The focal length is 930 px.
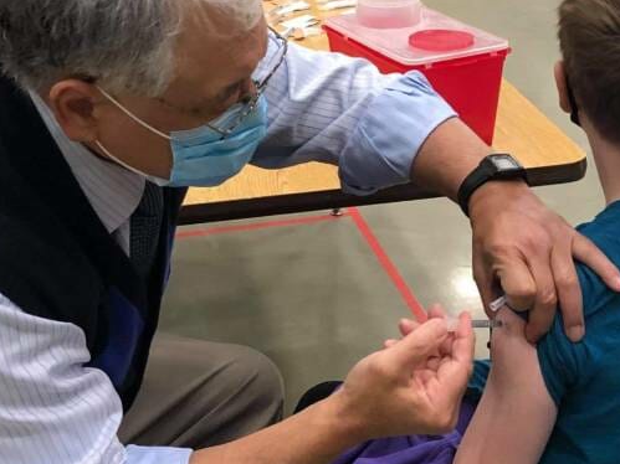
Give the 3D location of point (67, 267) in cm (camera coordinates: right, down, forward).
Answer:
(-27, 4, 104)

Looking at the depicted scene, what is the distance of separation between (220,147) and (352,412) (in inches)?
14.4

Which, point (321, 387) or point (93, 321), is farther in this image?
point (321, 387)

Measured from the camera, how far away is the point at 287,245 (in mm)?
2877

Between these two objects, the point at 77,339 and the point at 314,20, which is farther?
the point at 314,20

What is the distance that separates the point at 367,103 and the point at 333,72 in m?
0.07

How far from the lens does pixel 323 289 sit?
8.72 feet

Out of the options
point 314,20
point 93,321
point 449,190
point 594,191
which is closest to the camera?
point 93,321

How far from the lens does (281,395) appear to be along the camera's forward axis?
5.67 feet

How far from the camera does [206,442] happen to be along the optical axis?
161 centimetres

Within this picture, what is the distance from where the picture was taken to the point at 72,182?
1.05 meters

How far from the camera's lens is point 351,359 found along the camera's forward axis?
2383 mm

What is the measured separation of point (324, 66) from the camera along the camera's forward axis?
151 cm

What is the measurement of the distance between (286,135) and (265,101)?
143 millimetres

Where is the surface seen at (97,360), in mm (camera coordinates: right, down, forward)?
(-270, 163, 1171)

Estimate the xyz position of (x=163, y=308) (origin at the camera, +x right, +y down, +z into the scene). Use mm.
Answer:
(-409, 213, 2579)

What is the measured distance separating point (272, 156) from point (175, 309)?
110 cm

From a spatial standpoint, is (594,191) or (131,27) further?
(594,191)

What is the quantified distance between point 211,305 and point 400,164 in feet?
4.05

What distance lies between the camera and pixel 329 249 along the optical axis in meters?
2.84

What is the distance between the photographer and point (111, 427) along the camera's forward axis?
103cm

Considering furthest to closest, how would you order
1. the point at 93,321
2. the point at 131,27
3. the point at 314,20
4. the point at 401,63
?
the point at 314,20, the point at 401,63, the point at 93,321, the point at 131,27

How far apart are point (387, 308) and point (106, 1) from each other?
5.73 feet
